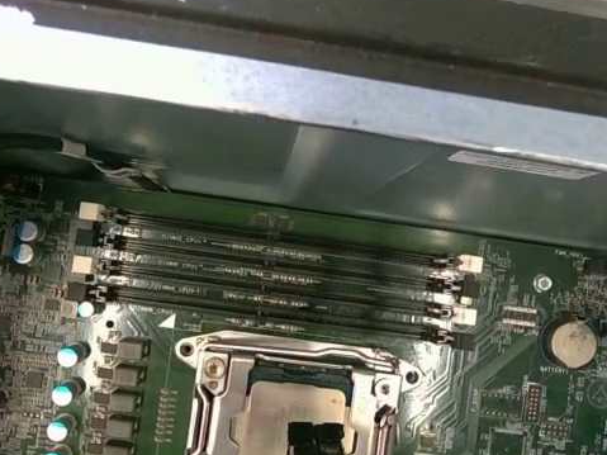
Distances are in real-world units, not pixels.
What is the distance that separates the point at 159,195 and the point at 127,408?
0.085 m

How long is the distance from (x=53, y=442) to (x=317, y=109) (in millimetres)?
194

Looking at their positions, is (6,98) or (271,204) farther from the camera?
(271,204)

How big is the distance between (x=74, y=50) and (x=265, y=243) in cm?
15.1

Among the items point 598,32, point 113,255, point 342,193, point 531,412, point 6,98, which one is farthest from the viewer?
point 531,412

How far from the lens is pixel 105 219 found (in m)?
0.189

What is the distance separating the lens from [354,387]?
0.200 m

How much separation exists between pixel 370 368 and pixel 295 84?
0.164 metres

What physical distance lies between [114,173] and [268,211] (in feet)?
0.201

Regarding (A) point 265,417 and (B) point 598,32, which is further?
(A) point 265,417

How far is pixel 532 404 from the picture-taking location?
215 mm

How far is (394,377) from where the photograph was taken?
20.4 centimetres

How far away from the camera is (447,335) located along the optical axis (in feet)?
0.684

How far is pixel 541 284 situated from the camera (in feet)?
0.713

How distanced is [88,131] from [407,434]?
168mm

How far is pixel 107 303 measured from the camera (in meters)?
0.197

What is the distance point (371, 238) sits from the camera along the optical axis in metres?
0.211

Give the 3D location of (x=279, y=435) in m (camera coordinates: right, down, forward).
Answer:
(-0.009, 0.082, 0.193)

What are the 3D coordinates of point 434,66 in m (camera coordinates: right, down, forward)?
(0.016, -0.019, 0.062)

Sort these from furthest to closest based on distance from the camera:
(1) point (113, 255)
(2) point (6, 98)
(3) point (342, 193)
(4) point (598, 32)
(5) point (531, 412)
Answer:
(5) point (531, 412)
(1) point (113, 255)
(3) point (342, 193)
(2) point (6, 98)
(4) point (598, 32)

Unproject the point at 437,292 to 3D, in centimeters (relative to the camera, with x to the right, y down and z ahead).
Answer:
(5.5, 2.7, 20.8)

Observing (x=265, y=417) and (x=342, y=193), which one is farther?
(x=265, y=417)

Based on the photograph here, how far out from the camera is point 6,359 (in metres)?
0.192
